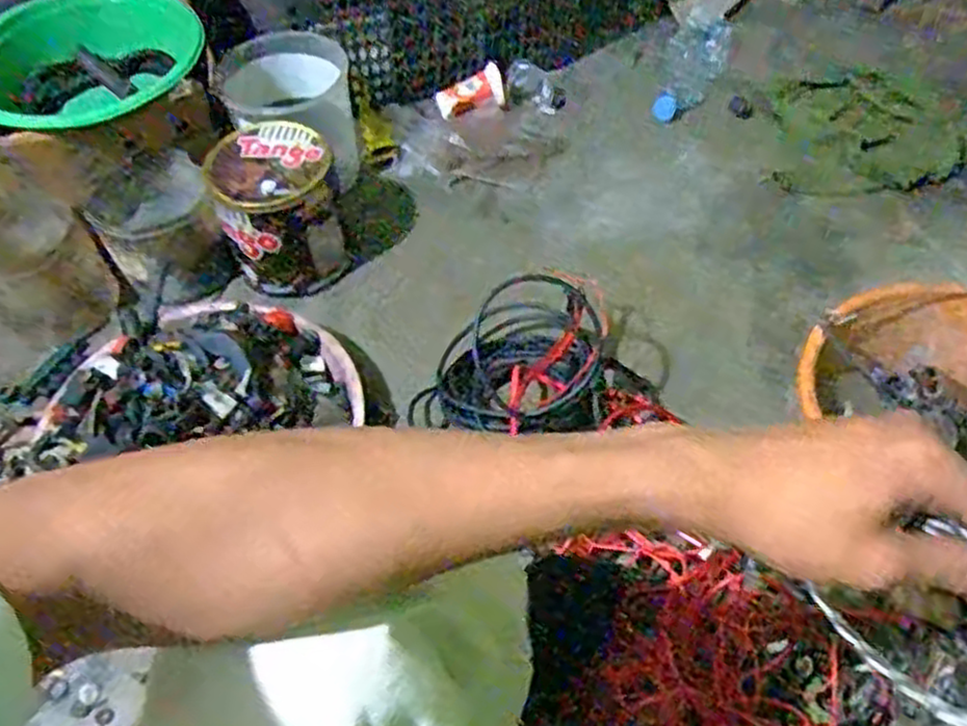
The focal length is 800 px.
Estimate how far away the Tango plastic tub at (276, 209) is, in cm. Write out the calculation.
Edge pixels: (250, 123), (317, 291)
True span: about 22.9 cm
Span in pixels = sqrt((317 - 250)^2 + (291 - 123)^2) = 181 px
Depth = focal length * true span / span in pixels = 800 * 22.9 / 181 = 101.2 cm
